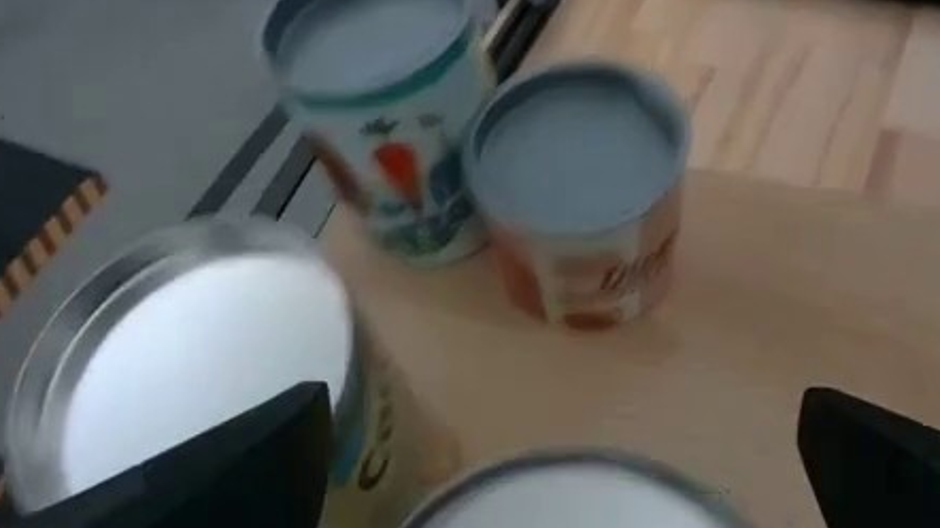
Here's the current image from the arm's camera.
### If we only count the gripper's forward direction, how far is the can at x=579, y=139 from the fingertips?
~11.4 centimeters

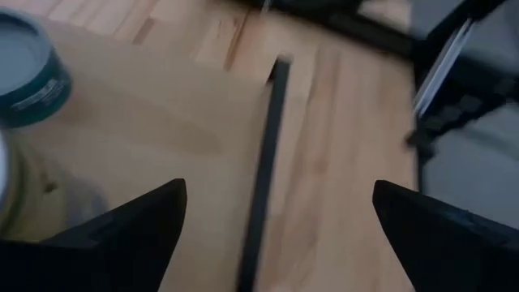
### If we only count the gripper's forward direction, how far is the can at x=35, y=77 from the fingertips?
~6.0 centimeters

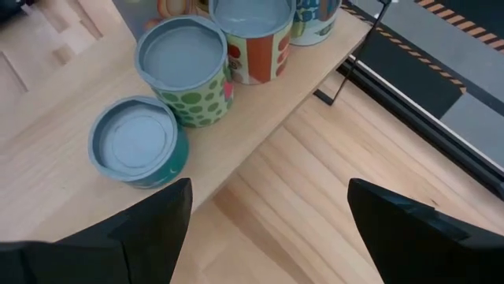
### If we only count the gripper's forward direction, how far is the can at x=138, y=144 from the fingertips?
~7.7 centimeters

